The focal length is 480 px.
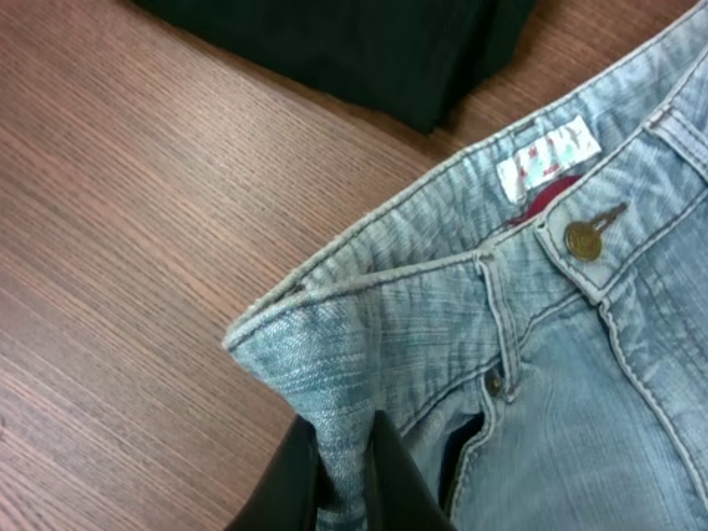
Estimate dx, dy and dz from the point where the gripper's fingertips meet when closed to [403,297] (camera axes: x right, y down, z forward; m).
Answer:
(0.022, -0.021, 0.100)

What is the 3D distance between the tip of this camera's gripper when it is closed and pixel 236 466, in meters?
0.144

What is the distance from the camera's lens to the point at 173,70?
0.227 meters

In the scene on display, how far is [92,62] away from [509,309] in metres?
0.227

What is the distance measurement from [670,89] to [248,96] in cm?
18.8

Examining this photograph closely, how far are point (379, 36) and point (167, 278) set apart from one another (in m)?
0.144

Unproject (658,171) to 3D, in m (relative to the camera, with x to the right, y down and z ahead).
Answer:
(0.134, -0.041, 0.211)

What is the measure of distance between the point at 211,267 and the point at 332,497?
0.516 ft

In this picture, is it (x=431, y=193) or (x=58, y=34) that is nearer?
(x=431, y=193)

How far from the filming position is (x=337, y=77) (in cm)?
20.9

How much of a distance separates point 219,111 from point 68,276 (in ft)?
0.347

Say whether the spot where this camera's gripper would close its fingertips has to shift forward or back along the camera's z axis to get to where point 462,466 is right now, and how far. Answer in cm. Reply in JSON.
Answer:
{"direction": "forward", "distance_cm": 10.6}

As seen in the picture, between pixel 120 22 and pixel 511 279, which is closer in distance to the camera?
pixel 511 279

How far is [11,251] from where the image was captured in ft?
0.740

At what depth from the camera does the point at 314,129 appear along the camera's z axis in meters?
0.224

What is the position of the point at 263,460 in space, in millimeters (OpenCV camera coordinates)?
(-41, 89, 216)

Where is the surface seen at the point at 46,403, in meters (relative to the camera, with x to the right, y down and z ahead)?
(-0.144, 0.065, 0.221)

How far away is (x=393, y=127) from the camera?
223 millimetres

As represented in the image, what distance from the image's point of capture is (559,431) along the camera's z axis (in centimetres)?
20.6

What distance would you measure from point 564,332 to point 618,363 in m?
0.026

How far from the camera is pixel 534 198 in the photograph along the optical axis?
0.212 meters

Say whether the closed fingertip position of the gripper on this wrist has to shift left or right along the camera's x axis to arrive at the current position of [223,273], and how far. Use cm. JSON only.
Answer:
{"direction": "left", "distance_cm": 5.8}

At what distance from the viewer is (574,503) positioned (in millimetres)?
205

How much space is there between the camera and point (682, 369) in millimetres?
204

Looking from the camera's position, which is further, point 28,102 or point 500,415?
point 28,102
